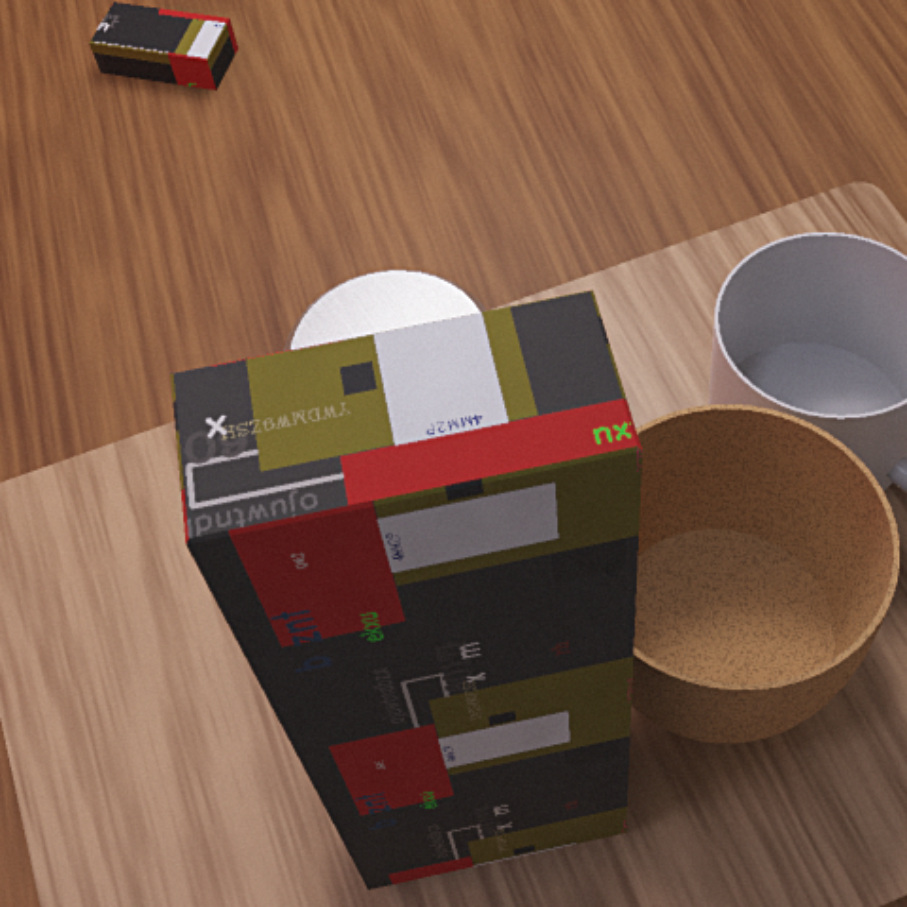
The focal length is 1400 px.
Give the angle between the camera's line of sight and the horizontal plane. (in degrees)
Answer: 57
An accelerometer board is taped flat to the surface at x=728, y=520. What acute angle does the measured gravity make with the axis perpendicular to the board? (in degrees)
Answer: 71
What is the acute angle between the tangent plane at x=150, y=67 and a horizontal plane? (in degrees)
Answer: 90
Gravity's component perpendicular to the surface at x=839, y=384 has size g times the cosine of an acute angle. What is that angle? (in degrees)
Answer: 0
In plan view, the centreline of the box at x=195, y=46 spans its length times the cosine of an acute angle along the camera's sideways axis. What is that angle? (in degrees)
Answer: 16
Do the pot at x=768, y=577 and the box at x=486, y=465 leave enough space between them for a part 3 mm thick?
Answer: yes
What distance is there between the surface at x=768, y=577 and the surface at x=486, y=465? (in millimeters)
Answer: 271
